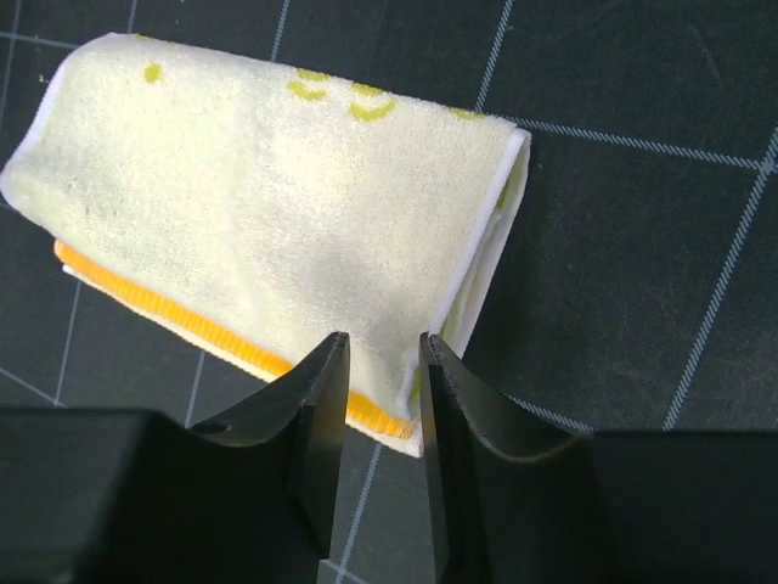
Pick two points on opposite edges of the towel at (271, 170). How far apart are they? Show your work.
Physical span ≈ 14.2 cm
Edges: (198, 344), (313, 72)
Span in the image = √((313 - 198)² + (344 - 72)²) = 295 px
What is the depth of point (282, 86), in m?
0.216
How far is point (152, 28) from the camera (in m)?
0.264
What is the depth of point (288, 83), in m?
0.216
